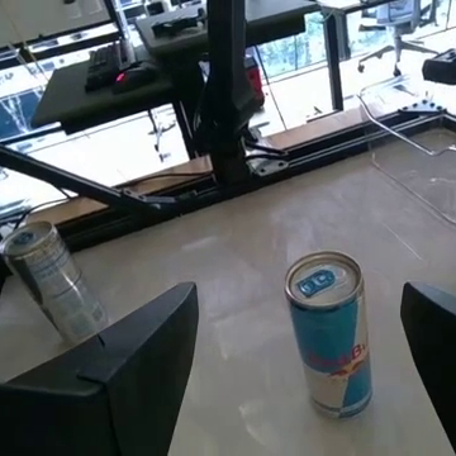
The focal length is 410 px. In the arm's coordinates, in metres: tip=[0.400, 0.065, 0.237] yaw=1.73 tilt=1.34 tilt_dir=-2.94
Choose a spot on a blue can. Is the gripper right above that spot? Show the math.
Blue can: at (328, 332)
Where the gripper would land: below the image
Error right in the image ≈ 0.003 m
Error up in the image ≈ 0.102 m
Image right, in the arm's axes = (cos(yaw), sin(yaw)) = (cos(1.73), sin(1.73)) = (-0.159, 0.987)
Image up, in the arm's axes = (-sin(yaw), cos(yaw)) = (-0.987, -0.159)
Move = error right × image right + error up × image up = 0.003 × (-0.159, 0.987) + 0.102 × (-0.987, -0.159) = (-0.101, -0.013) m
New position = tip + move = (0.400, 0.065) + (-0.101, -0.013) = (0.299, 0.052) m
Distance to move = √((-0.101)² + (-0.013)²) = 0.102 m
Lined up (within 0.02 m)? 0.102 ≥ 0.02, so no
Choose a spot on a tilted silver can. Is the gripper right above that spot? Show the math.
Tilted silver can: at (53, 274)
Where the gripper would land: below the image
Error right in the image ≈ -0.248 m
Error up in the image ≈ 0.223 m
Image right, in the arm's axes = (cos(yaw), sin(yaw)) = (cos(1.73), sin(1.73)) = (-0.159, 0.987)
Image up, in the arm's axes = (-sin(yaw), cos(yaw)) = (-0.987, -0.159)
Move = error right × image right + error up × image up = -0.248 × (-0.159, 0.987) + 0.223 × (-0.987, -0.159) = (-0.181, -0.280) m
New position = tip + move = (0.400, 0.065) + (-0.181, -0.280) = (0.219, -0.215) m
Distance to move = √((-0.181)² + (-0.280)²) = 0.333 m
Lined up (within 0.02 m)? 0.333 ≥ 0.02, so no
